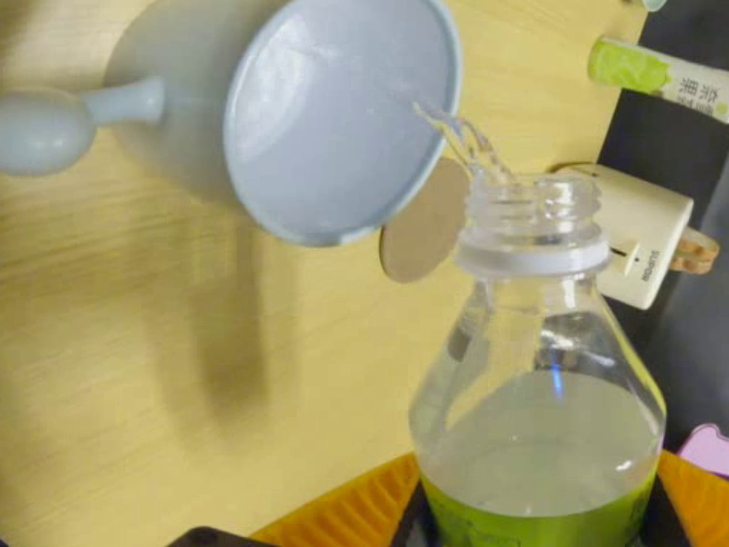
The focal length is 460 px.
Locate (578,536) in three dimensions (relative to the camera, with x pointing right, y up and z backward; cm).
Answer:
(4.2, -7.1, -8.2)

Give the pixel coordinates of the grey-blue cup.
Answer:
[291, 104]

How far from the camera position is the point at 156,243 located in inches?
6.87

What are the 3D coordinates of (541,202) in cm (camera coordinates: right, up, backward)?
(3.5, 1.7, -8.6)

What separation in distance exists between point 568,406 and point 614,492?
0.027 m

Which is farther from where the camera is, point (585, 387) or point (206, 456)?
point (206, 456)

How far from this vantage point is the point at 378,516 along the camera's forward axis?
10.4 cm

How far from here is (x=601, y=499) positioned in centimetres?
7.9

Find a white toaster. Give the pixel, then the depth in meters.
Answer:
(644, 240), 0.381 meters

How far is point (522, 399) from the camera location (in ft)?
0.291

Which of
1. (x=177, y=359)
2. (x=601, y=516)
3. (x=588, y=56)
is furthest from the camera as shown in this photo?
(x=588, y=56)

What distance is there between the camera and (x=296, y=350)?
0.271 metres

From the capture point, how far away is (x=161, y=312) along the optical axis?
0.189m

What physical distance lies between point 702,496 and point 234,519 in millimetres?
293

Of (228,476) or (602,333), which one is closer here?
(602,333)

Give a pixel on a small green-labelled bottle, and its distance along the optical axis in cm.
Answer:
(676,82), 32.8 cm

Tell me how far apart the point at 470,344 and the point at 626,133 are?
0.636 meters

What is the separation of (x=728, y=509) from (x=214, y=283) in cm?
21.5

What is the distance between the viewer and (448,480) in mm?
96

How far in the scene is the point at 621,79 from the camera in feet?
1.220
